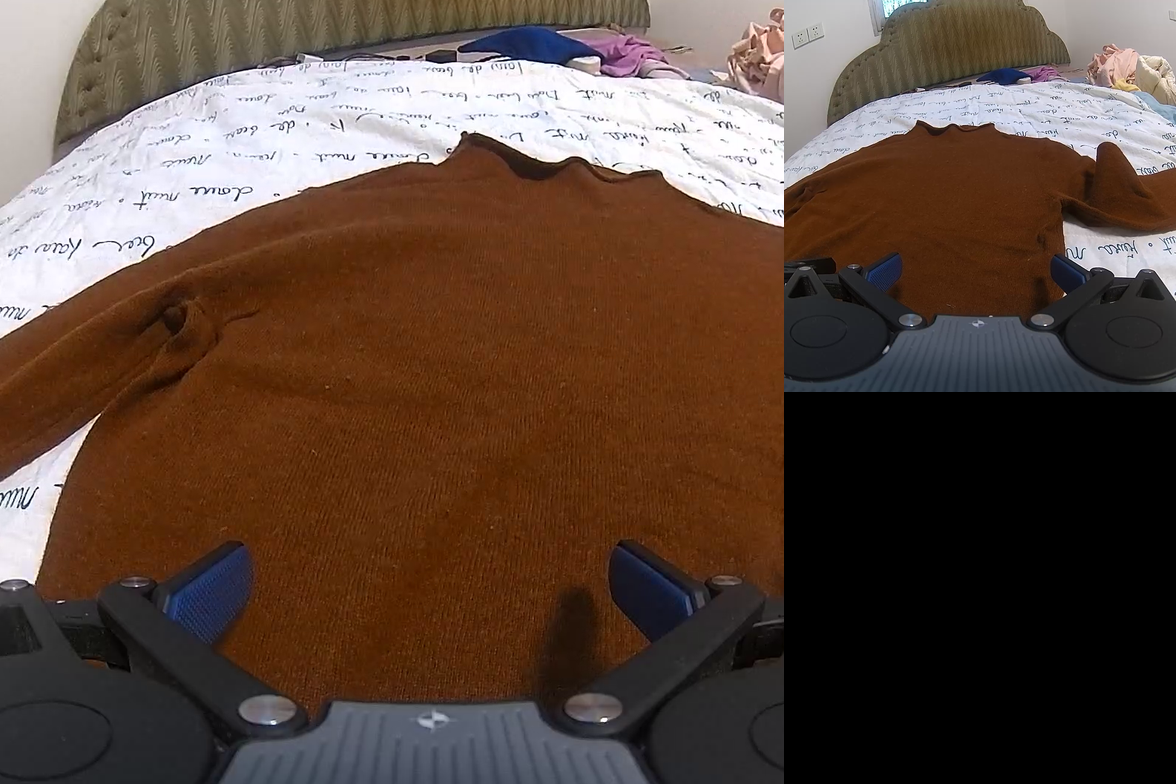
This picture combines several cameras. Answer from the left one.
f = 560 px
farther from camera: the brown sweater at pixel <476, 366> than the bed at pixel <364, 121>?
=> no
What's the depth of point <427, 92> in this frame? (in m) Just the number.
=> 0.546
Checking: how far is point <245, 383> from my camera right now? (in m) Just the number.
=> 0.226
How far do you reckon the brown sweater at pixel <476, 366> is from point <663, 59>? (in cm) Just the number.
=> 112.0
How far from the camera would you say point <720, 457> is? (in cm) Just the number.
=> 18.6
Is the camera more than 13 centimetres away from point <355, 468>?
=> yes
